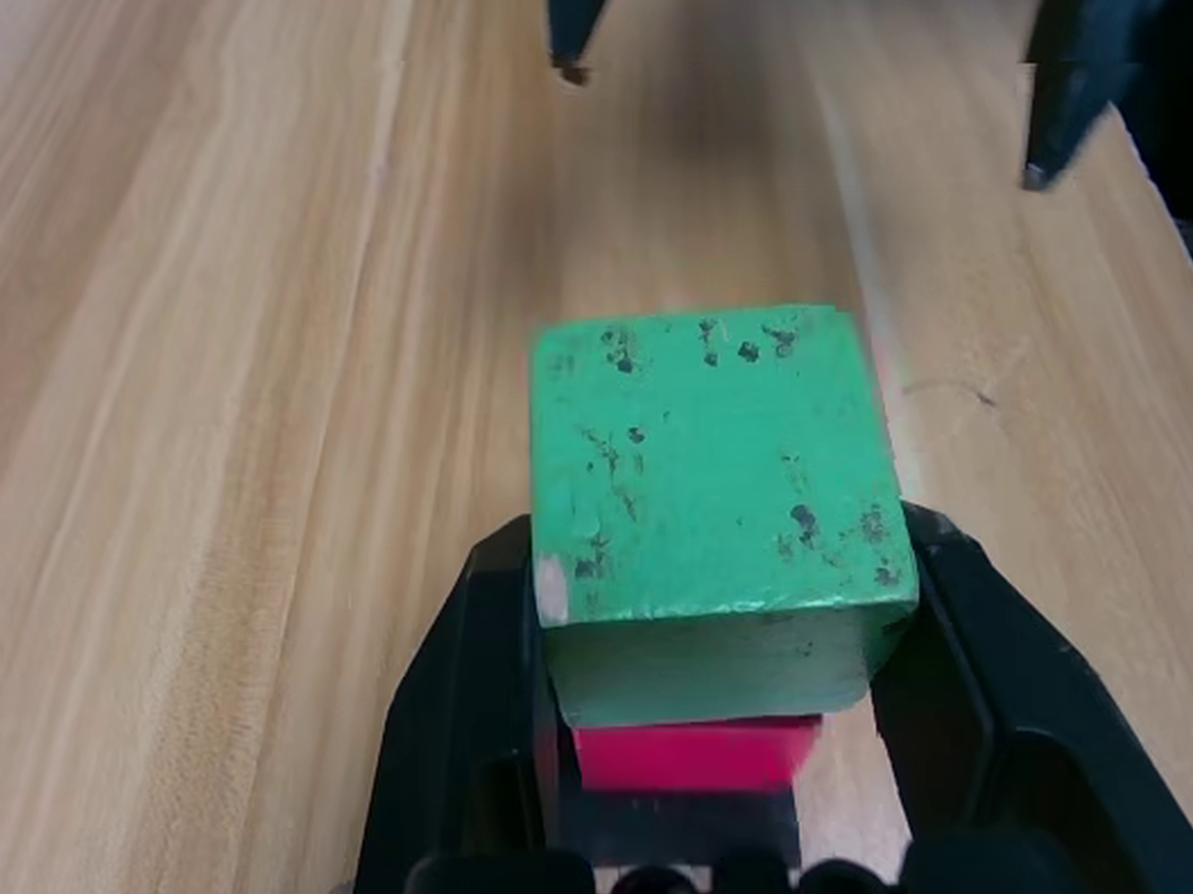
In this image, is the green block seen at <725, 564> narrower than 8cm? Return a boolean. true
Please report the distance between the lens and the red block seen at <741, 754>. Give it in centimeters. 15.3cm
